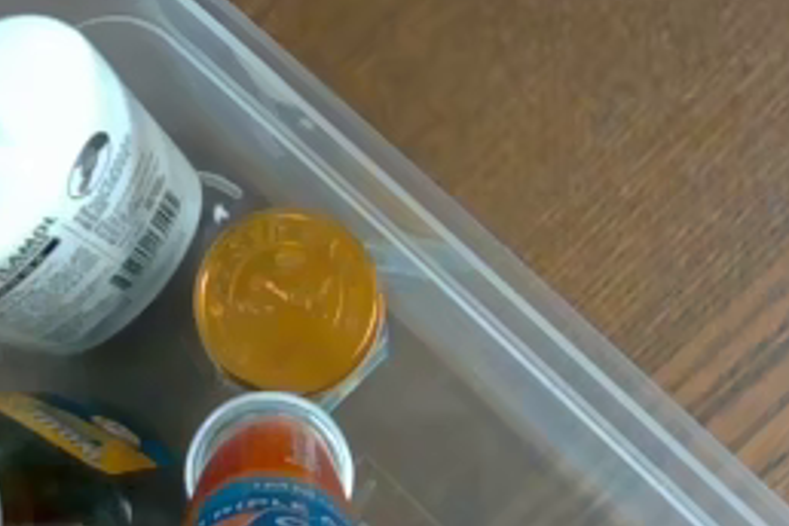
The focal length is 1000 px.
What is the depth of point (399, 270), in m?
0.262
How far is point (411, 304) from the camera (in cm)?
26.0
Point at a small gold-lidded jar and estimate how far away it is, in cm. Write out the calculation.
Location: (288, 279)
Edges: (197, 308), (383, 308)
Size in the image = 383 - 197 = 186 px
True size ≈ 4.0 cm
Depth = focal length * true size / size in the image = 1000 * 4.0 / 186 = 21.5 cm
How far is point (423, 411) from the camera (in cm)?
25.7
